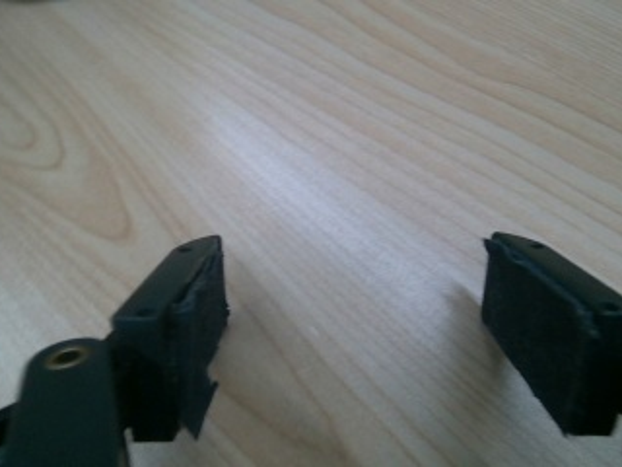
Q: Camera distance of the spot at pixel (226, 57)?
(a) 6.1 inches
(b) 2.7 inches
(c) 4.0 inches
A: (a) 6.1 inches
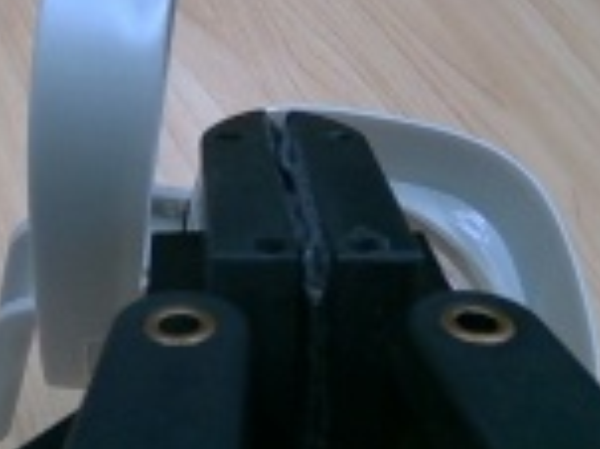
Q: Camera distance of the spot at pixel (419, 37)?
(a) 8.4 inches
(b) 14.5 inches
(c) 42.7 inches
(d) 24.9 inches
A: (b) 14.5 inches
